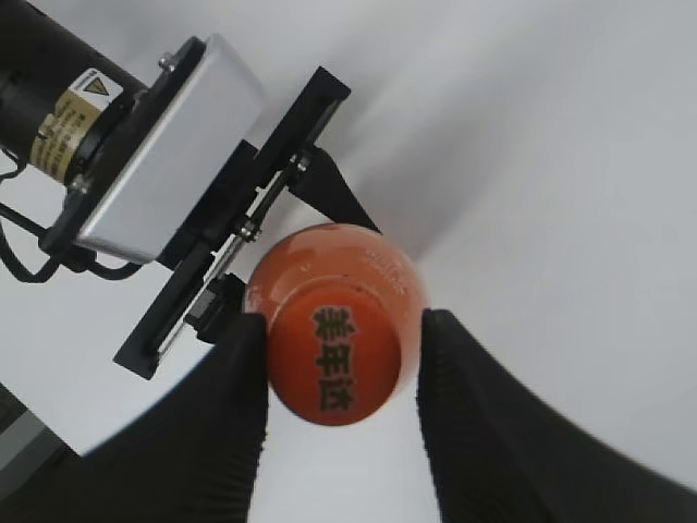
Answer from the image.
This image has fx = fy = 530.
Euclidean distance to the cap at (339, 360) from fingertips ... 0.6 cm.
